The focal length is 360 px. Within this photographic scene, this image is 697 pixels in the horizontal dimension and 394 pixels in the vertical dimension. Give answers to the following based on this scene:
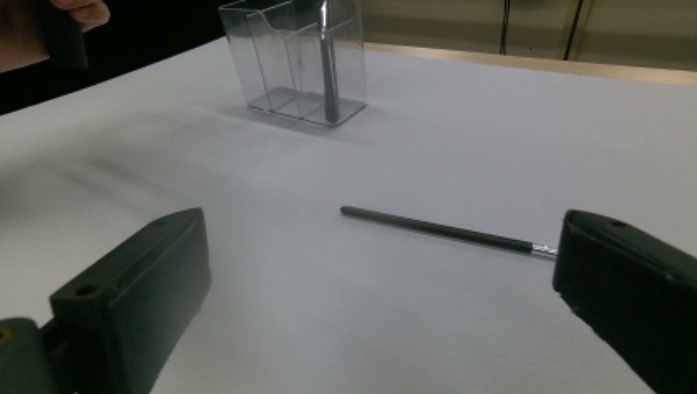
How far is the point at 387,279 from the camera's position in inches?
7.52

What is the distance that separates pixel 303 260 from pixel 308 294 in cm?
2.5

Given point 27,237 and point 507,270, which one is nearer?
point 507,270

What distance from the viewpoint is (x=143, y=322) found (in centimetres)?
6.1

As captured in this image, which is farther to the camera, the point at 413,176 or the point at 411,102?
the point at 411,102

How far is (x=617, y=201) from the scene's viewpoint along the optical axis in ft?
0.711

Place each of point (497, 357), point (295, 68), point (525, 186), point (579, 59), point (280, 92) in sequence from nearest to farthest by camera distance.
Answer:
point (497, 357)
point (525, 186)
point (295, 68)
point (280, 92)
point (579, 59)

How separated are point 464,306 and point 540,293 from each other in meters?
0.038

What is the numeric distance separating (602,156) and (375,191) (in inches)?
6.46

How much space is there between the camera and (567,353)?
0.492 ft

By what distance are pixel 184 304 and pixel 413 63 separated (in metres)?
0.430

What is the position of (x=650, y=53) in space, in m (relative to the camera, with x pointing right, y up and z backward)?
(0.993, 0.470, -1.166)

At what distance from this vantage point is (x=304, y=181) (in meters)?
0.271

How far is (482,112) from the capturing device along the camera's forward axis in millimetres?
326

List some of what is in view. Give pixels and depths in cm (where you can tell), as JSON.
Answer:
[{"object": "white table", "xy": [247, 179], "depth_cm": 28.2}, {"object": "clear organizer", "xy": [283, 56]}, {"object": "thin dark brush", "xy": [447, 230], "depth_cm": 21.2}, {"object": "upright brush", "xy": [327, 74], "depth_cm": 30.2}]

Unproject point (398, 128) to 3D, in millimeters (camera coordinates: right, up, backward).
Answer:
(45, 60, -318)

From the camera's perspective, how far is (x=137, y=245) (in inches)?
2.66

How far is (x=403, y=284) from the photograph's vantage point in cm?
18.7
